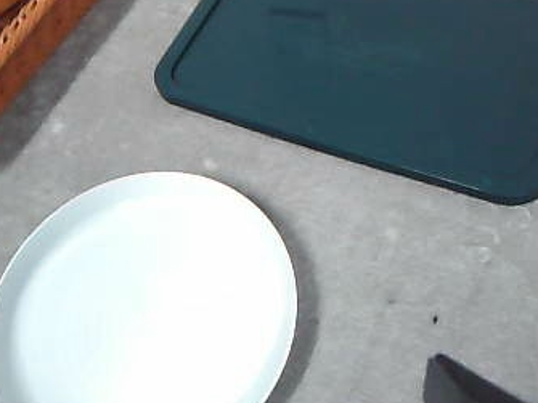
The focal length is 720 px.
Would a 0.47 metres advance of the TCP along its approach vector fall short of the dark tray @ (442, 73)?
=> No.
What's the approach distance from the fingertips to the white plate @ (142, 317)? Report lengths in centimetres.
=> 26.5 centimetres forward.
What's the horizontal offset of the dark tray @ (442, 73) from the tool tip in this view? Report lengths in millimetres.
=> 153 millimetres right.
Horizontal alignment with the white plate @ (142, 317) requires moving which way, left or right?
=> Going by the photo, left.
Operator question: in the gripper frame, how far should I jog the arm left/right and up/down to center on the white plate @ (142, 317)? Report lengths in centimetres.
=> You'd move 3.2 centimetres left and 14.1 centimetres down.
